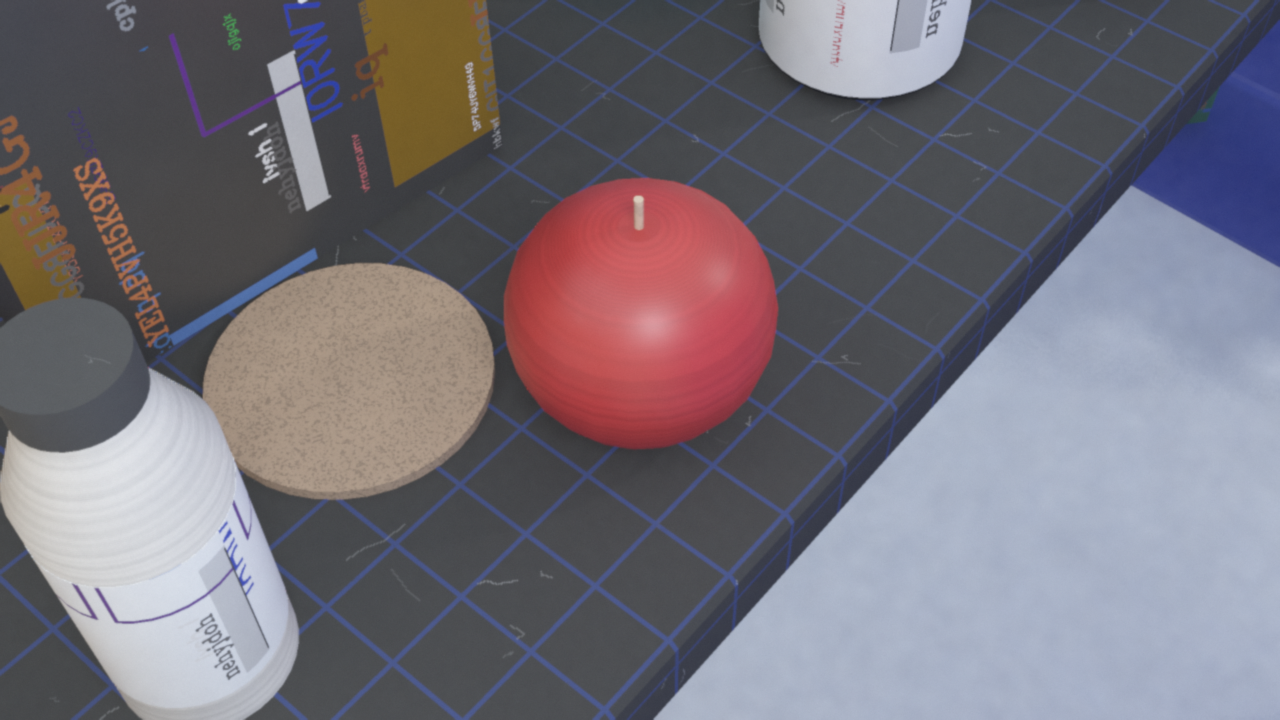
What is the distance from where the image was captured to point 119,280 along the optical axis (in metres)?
0.430

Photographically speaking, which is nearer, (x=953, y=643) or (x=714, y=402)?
(x=714, y=402)

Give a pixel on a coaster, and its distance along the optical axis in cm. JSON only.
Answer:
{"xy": [350, 380], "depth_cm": 44.8}

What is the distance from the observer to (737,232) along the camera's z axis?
40.5 centimetres

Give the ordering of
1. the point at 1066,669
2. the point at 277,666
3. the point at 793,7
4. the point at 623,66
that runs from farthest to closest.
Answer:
the point at 1066,669, the point at 623,66, the point at 793,7, the point at 277,666

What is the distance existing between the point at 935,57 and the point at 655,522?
204 mm

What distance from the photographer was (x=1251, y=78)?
5.057 ft

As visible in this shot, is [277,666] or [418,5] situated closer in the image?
[277,666]

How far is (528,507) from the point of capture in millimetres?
424

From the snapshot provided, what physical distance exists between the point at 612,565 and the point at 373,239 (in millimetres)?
147

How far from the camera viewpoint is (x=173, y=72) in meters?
0.399

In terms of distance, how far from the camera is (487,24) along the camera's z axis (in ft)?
1.552

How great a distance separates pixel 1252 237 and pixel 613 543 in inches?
57.22

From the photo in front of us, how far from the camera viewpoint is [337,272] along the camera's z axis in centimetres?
47.5

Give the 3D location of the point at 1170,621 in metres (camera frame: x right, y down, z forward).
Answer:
(0.494, 0.244, 1.387)

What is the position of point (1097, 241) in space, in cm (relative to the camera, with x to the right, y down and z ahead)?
(51.8, -13.4, 168.5)

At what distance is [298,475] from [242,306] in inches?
2.87

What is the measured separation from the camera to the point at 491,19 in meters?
0.558
